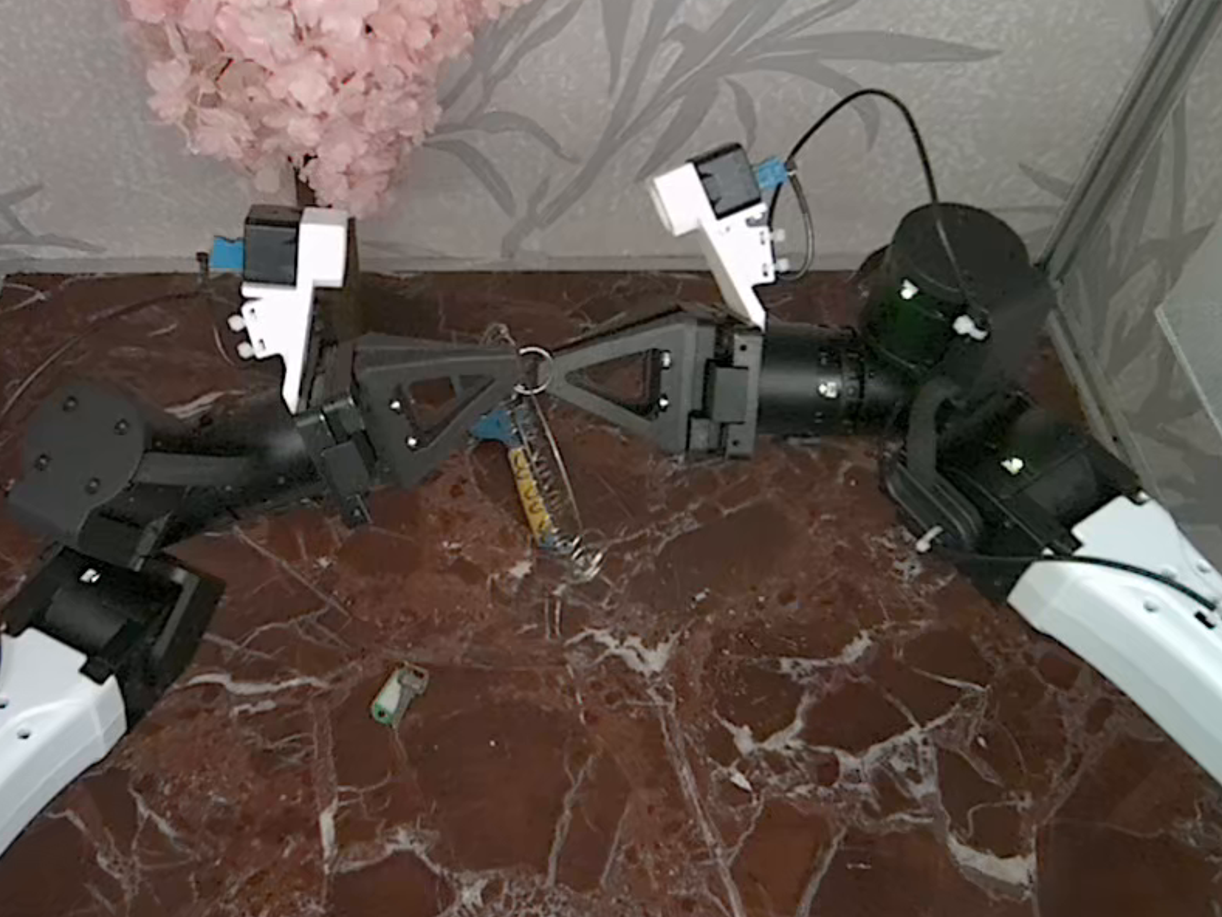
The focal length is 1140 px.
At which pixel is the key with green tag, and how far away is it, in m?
(403, 685), 0.928 m
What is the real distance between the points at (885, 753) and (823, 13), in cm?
64.9
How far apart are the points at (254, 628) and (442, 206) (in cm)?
48.8
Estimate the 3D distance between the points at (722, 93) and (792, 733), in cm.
59.7
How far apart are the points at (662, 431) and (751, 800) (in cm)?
46.1
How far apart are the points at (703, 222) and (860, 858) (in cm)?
55.5
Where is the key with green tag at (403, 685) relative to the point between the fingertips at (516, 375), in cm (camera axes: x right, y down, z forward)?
-7.6, 25.6, 37.2
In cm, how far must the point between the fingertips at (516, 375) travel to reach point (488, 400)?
1.8
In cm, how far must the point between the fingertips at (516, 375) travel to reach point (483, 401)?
2.0
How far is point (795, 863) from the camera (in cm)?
84.3
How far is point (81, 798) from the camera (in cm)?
87.6
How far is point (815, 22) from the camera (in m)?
1.057
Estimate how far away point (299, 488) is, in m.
0.548
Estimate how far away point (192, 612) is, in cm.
55.0
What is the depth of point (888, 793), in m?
0.876
